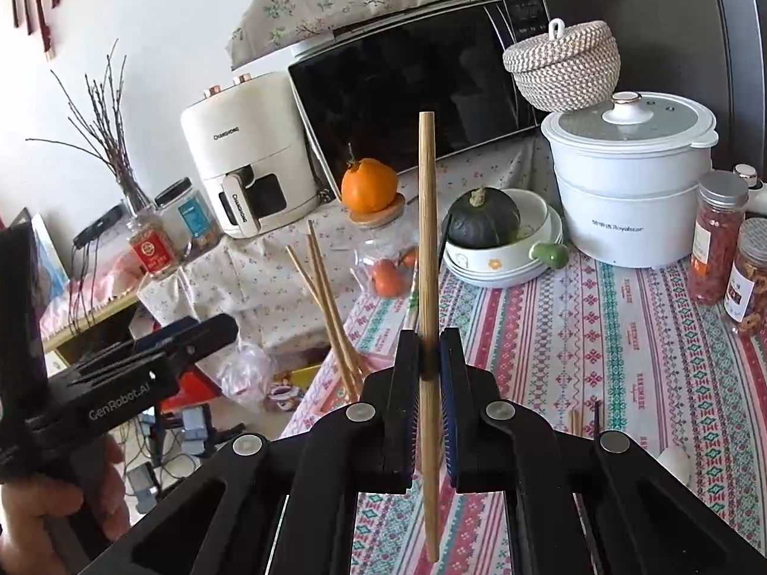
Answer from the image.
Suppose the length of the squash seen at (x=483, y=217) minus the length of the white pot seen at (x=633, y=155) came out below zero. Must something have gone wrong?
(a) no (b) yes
(a) no

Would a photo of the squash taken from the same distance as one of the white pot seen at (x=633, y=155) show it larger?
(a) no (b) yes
(a) no

